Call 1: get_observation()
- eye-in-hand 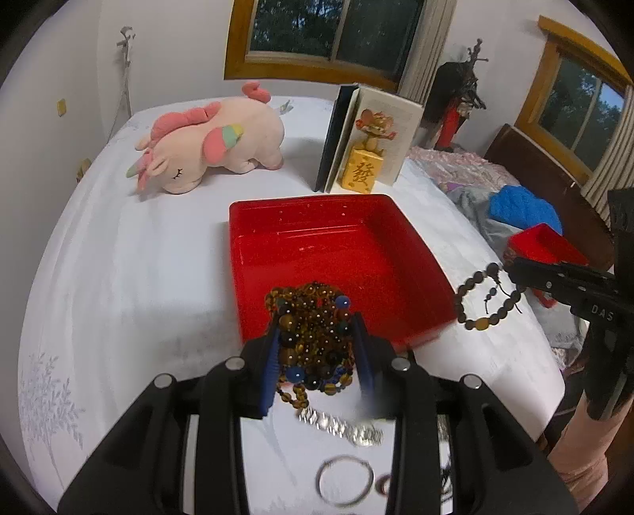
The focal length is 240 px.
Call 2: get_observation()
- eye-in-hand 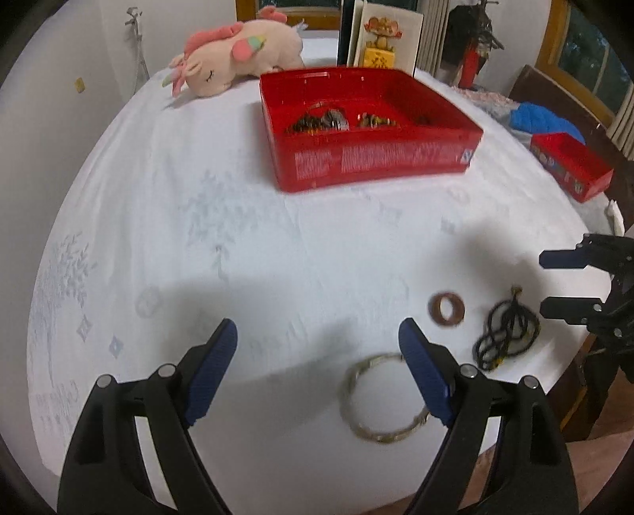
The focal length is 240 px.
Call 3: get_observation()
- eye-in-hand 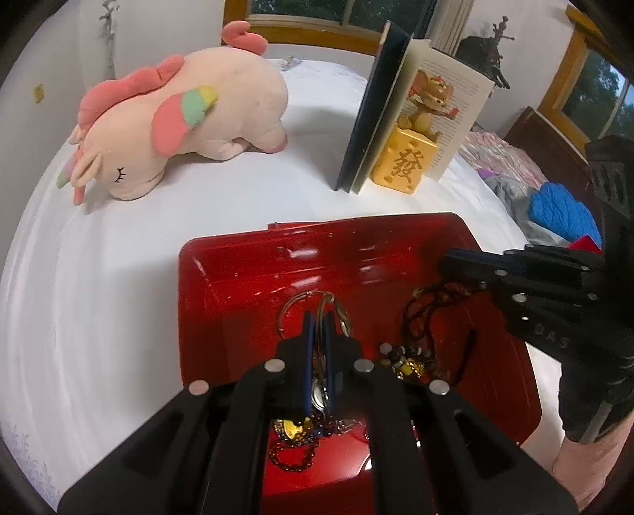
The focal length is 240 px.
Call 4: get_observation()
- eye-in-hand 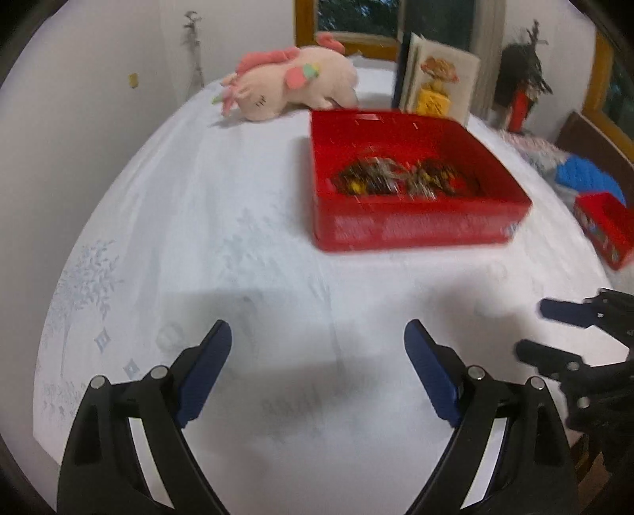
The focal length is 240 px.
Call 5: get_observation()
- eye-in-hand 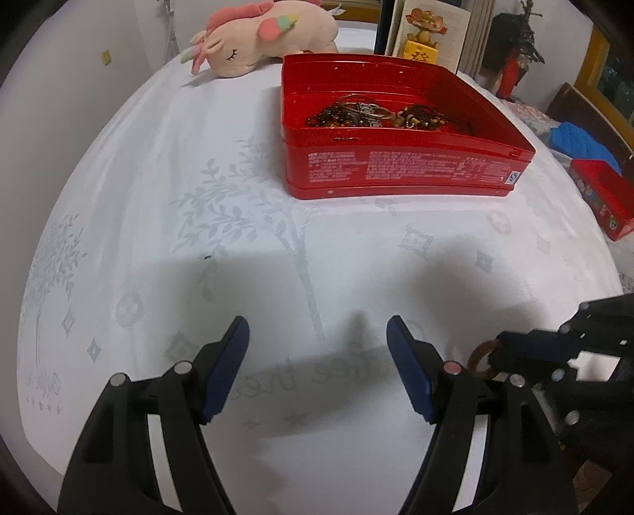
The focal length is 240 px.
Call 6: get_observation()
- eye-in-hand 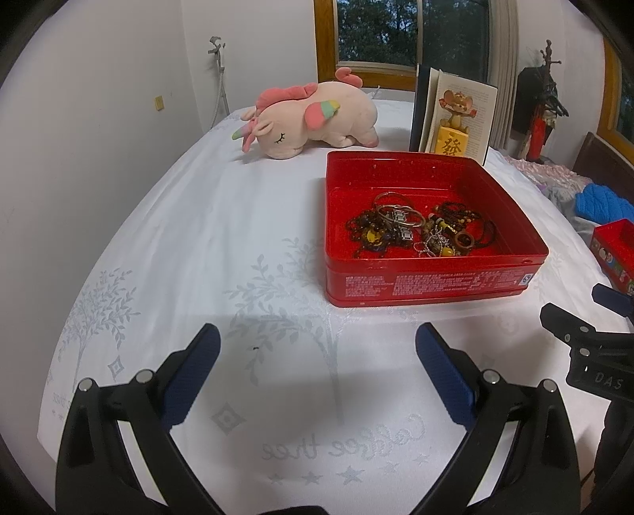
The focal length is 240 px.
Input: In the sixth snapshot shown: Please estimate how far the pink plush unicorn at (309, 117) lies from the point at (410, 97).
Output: 67.2 inches
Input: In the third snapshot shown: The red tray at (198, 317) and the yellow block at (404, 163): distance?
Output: 11.7 inches
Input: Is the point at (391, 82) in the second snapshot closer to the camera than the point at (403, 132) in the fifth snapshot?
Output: no
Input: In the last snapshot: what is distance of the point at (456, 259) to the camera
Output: 7.2 inches
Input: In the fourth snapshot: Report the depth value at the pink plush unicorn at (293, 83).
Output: 14.4 inches
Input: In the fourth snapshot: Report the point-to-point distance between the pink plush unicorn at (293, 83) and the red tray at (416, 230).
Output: 14.4 inches
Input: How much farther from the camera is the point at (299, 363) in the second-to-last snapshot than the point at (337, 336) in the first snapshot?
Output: 1.1 inches
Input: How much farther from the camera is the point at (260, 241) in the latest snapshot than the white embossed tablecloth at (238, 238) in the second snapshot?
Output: 4.0 inches
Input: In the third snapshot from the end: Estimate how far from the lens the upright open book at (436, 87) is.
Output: 14.6 inches
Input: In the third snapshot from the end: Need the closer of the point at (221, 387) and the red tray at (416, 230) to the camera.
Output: the point at (221, 387)
